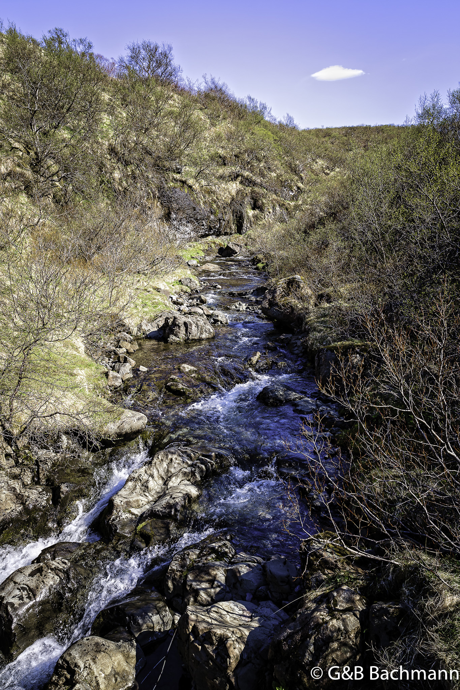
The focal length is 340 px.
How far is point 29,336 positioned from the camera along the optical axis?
8906 millimetres

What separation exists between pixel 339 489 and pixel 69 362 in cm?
823

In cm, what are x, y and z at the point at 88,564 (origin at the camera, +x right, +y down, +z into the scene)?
(-249, 387, 602)

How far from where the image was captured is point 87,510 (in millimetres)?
7137

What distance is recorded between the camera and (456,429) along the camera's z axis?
5.31 metres

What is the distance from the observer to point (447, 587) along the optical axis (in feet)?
10.8

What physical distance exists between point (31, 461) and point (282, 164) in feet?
168

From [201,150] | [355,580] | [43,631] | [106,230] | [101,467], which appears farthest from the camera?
[201,150]

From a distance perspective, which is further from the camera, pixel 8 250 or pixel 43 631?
pixel 8 250

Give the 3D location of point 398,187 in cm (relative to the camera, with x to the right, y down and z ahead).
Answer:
(707, -661, 1430)

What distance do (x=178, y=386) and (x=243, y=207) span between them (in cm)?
3153

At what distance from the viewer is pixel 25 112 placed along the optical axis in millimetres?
19547

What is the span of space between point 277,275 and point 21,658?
20.5 metres

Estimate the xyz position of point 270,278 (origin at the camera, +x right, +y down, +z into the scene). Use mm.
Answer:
(2779, -4612, 23609)

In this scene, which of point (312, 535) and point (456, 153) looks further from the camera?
point (456, 153)

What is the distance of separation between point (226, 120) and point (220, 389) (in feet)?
146

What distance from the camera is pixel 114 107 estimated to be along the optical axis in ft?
95.7

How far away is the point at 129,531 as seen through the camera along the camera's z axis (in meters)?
6.49

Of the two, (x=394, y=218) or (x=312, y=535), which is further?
(x=394, y=218)

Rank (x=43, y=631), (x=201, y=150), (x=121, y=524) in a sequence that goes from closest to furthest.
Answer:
(x=43, y=631)
(x=121, y=524)
(x=201, y=150)

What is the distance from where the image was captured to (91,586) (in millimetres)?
5691

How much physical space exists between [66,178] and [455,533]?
23.6 m

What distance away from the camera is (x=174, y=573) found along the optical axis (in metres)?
5.53
